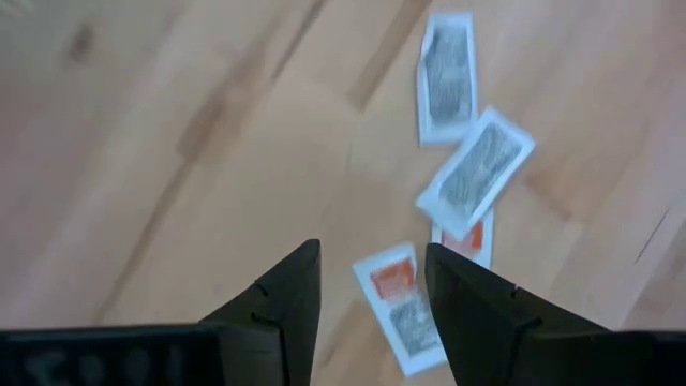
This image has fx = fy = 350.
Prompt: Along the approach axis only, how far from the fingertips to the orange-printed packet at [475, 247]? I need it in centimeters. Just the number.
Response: 5.9

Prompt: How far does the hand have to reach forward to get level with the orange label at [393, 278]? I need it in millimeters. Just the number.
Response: 51

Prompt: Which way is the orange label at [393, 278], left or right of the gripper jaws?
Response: right

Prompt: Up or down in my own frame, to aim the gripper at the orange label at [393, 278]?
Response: down

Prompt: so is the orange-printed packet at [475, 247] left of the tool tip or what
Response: no

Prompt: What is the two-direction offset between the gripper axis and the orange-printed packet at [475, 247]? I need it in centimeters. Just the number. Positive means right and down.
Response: 5.5, 2.8

